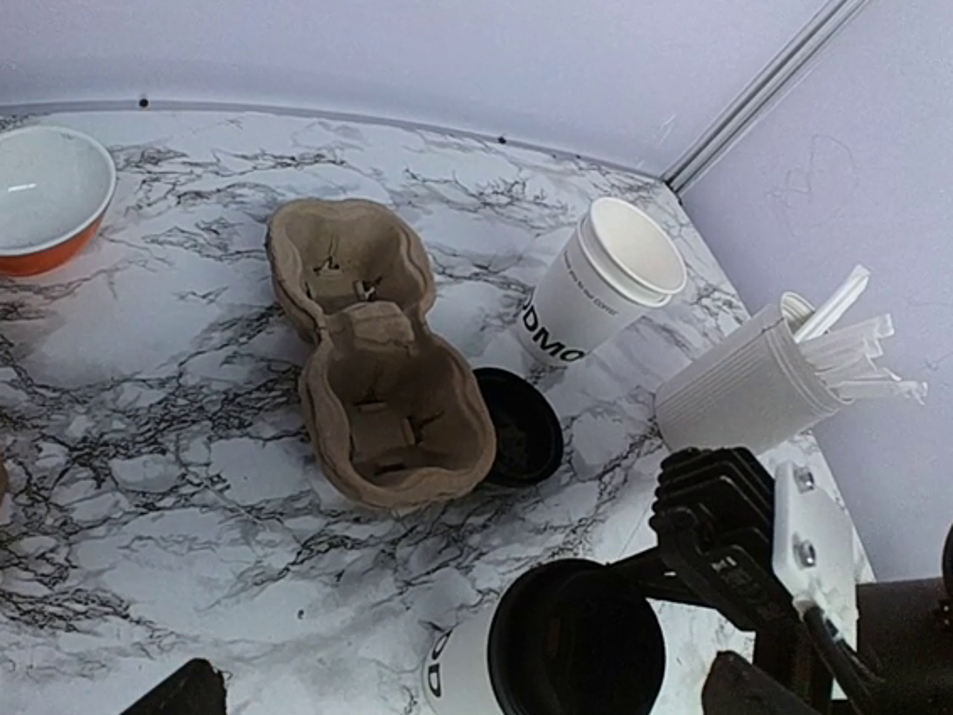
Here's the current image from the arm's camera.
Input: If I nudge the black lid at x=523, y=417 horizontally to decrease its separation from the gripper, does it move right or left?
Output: left
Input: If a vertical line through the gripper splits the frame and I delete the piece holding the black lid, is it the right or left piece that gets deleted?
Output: right
